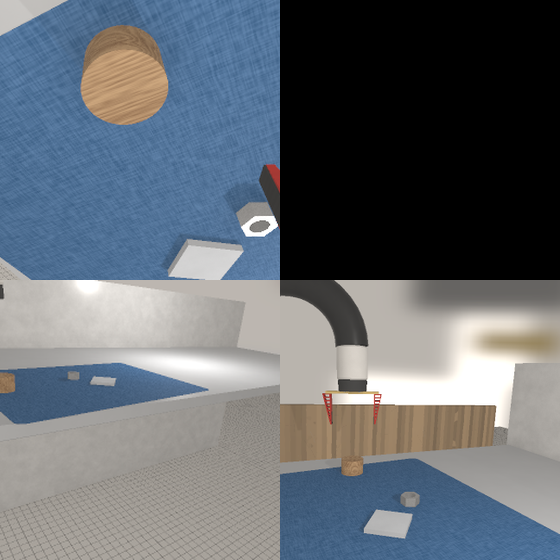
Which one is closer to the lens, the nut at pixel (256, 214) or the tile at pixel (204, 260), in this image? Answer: nut
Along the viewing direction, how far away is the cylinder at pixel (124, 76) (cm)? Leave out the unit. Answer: 19.3
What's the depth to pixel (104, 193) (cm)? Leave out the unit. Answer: 31.2
